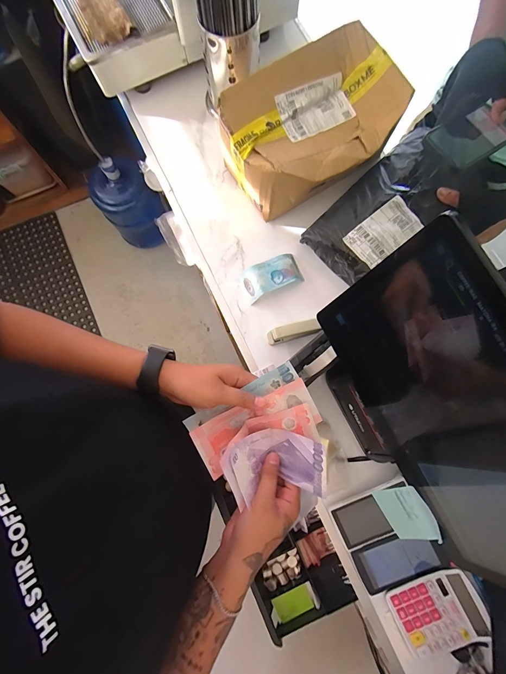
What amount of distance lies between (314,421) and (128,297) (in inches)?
52.80

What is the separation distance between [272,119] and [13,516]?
2.194ft

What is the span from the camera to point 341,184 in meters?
0.701

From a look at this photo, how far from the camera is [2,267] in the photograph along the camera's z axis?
1.458 m

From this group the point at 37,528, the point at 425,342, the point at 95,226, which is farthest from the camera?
the point at 95,226

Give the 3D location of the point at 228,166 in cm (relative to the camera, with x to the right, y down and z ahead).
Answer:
(-5.5, -38.5, 68.8)

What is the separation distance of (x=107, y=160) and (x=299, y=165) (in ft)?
2.876

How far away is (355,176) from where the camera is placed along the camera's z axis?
0.706m

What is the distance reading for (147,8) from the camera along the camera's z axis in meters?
0.652

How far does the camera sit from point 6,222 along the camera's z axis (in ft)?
4.781

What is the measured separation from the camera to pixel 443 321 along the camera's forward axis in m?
0.489

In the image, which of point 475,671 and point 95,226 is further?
point 95,226

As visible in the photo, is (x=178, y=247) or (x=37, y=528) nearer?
(x=37, y=528)

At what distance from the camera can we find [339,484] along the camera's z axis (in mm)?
559

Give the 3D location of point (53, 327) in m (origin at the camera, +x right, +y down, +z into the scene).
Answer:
(-0.238, -0.011, 0.364)

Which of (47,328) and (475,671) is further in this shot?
(475,671)

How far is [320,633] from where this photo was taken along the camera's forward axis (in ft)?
2.452

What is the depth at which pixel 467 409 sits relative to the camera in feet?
1.607

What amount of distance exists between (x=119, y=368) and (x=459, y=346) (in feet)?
1.676

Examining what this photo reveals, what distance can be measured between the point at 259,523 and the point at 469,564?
26.8 centimetres

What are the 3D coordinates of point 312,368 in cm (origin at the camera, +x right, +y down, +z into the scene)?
(10.2, 5.4, 52.0)

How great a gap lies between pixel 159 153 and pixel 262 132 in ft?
0.945

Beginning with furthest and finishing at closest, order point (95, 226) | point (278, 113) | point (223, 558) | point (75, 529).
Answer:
1. point (95, 226)
2. point (278, 113)
3. point (223, 558)
4. point (75, 529)
